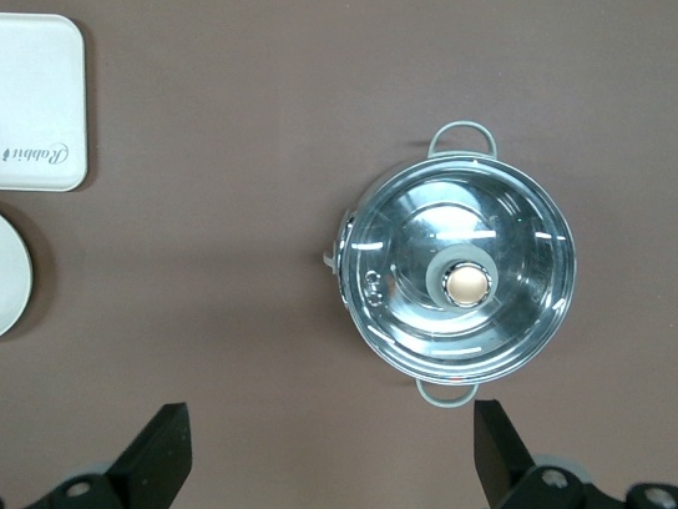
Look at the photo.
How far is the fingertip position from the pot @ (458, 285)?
around 30.0 cm

